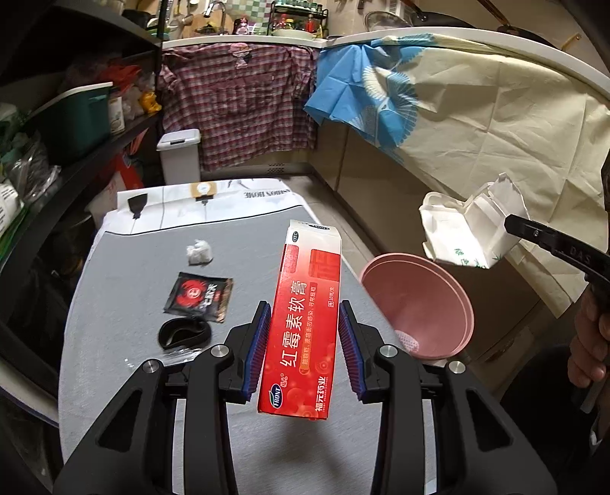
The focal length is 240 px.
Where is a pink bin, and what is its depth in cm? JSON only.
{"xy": [419, 308], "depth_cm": 51.0}
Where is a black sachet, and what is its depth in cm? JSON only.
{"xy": [198, 297], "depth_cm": 29.3}
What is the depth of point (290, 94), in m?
1.01
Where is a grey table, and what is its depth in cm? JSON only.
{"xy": [114, 305], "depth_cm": 25.1}
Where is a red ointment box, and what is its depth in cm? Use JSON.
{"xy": [303, 324], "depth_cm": 11.0}
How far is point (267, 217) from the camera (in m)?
0.46
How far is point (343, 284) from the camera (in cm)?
33.8
